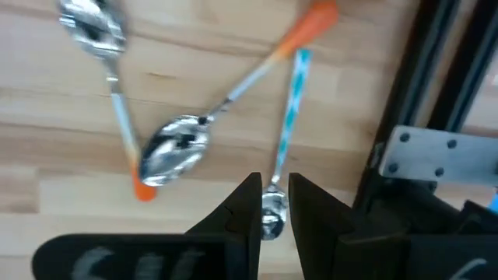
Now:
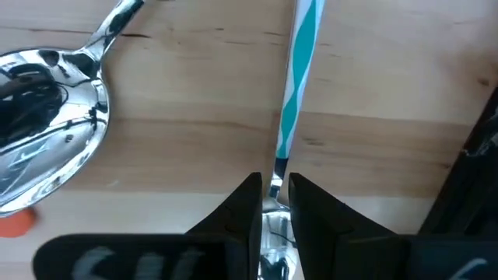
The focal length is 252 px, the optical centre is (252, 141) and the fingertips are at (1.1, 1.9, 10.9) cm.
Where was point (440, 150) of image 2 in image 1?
[354, 165]
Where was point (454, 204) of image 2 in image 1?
[363, 193]
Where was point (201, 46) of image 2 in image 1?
[248, 115]
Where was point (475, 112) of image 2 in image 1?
[368, 147]
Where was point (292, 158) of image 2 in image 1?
[283, 166]
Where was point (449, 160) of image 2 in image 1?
[359, 170]
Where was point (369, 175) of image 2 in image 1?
[320, 176]
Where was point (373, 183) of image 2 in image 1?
[322, 182]
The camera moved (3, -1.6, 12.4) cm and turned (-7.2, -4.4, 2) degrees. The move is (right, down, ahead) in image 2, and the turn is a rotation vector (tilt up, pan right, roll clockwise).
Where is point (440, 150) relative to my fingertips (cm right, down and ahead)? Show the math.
Same point in image 1: (354, 165)
Lens distortion: small
With the camera's turn undone = (354, 165) rotated by (7.2, 4.4, -2) degrees = (377, 130)
Parallax in x = 377 - 440 = -63 px
Pixels from centre = 377 - 252 = 125 px
Depth = (focal length * move right - pixels from centre * move ahead) / parallax = (252 * 3 - 125 * 12.4) / (-63) = (756 - 1550) / (-63) = -794 / (-63) = 12.6 cm
Right of the camera = (x - centre x) * depth / focal length = (440 - 252) * 12.6 / 252 = 9.4 cm
Down from the camera = (y - centre y) * depth / focal length = (150 - 141) * 12.6 / 252 = 0.4 cm
Offset = (right, down, depth) - fingertips = (9.4, 0.4, 12.6) - (1.1, 1.9, 10.9) = (8.3, -1.5, 1.7) cm
Between the fingers? no
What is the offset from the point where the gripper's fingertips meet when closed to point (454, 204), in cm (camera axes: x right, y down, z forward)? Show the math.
Same point in image 1: (363, 193)
Lens distortion: small
With the camera's turn undone = (363, 193) rotated by (7.2, 4.4, -2) degrees = (386, 158)
Parallax in x = 386 - 454 = -68 px
Pixels from centre = 386 - 252 = 134 px
Depth = (focal length * move right - pixels from centre * move ahead) / parallax = (252 * 3 - 134 * 12.4) / (-68) = (756 - 1661.6) / (-68) = -905.6 / (-68) = 13.3 cm
Right of the camera: about 10.8 cm
Down from the camera: about 3.4 cm
Offset = (right, down, depth) - fingertips = (10.8, 3.4, 13.3) - (1.1, 1.9, 10.9) = (9.7, 1.5, 2.4) cm
Between the fingers? no
